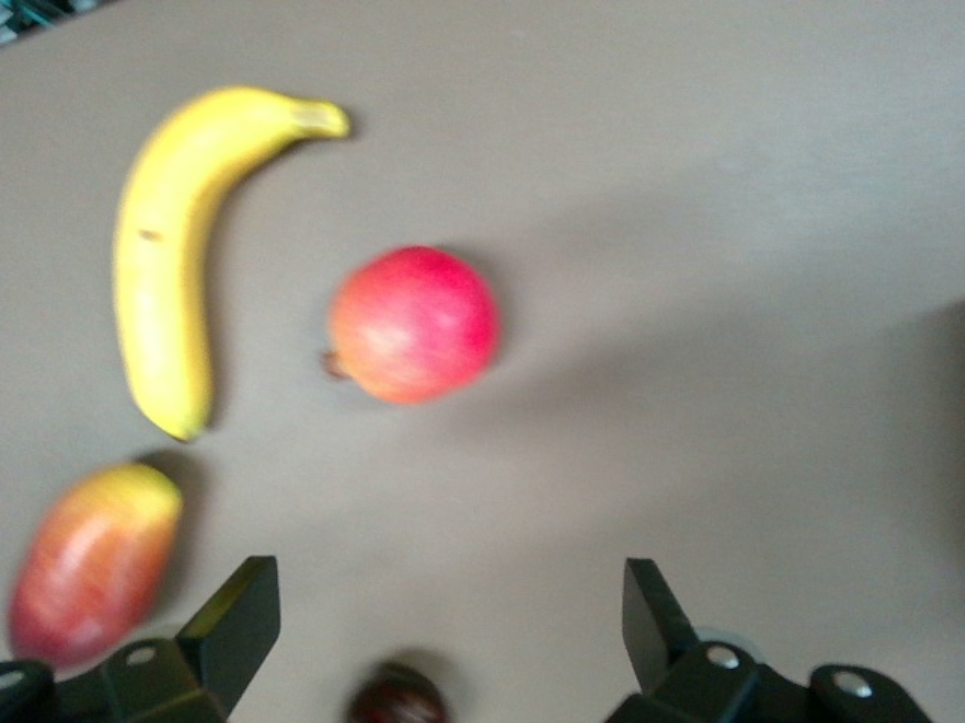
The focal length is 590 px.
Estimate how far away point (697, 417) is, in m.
0.323
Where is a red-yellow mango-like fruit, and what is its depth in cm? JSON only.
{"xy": [94, 561], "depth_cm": 28.5}
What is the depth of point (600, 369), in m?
0.321
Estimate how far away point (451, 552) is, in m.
0.334
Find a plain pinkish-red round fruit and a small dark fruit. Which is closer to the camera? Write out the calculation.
Plain pinkish-red round fruit: at (412, 324), depth ≈ 24.9 cm
Small dark fruit: at (397, 699), depth ≈ 30.3 cm
Compare the depths: 24.9 < 30.3
Answer: plain pinkish-red round fruit
